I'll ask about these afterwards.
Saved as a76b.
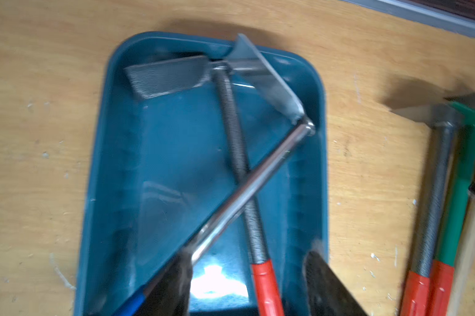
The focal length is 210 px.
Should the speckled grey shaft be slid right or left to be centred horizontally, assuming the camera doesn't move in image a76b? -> left
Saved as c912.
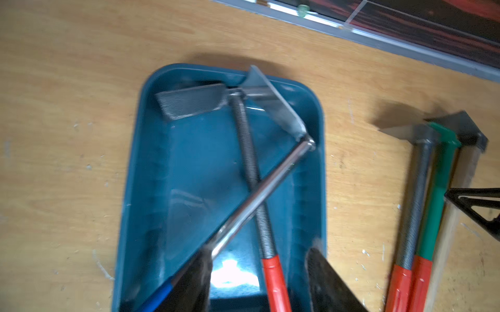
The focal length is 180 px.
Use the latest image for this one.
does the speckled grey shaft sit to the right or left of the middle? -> right
